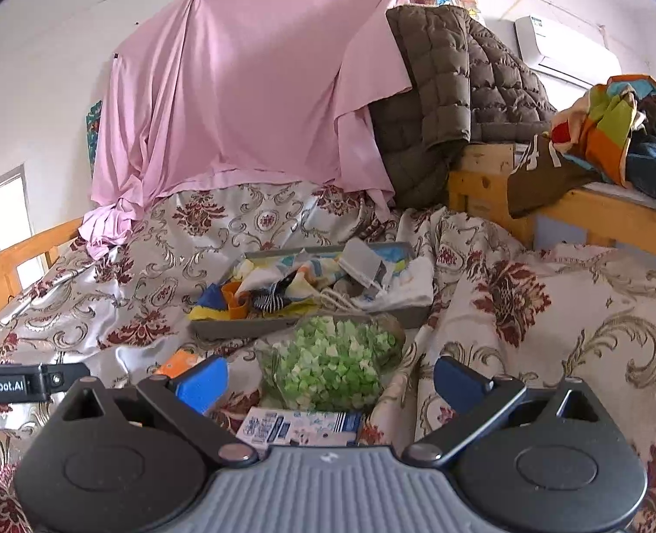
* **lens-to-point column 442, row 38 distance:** 24.6 inches
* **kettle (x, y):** Can't see any kettle
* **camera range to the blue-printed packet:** 10.0 inches
